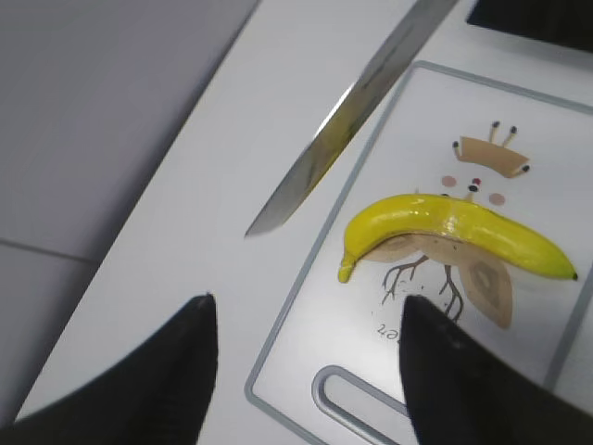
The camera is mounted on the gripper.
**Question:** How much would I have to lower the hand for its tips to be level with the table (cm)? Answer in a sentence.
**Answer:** I'd estimate 29.6 centimeters.

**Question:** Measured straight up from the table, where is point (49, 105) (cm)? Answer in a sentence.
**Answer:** Its height is 13.6 centimeters.

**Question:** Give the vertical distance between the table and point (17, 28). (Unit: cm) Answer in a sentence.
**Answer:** Its height is 19.4 centimeters.

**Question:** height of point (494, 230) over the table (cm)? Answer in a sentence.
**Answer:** Its height is 3.1 centimeters.

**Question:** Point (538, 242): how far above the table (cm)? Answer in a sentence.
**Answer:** It's 3.0 centimeters up.

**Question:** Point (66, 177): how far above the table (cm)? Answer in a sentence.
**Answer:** It's 8.2 centimeters up.

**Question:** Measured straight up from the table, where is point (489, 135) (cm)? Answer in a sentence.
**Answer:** It's 0.0 centimeters up.

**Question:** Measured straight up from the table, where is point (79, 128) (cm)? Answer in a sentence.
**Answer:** Its height is 9.7 centimeters.

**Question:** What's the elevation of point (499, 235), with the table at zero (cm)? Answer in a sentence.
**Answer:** It's 3.0 centimeters up.

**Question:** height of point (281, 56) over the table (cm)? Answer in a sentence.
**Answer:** Its height is 0.0 centimeters.

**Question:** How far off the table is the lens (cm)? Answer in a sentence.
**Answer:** The camera is at 41.3 centimeters.

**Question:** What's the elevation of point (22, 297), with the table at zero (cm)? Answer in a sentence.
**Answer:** It's 5.5 centimeters up.

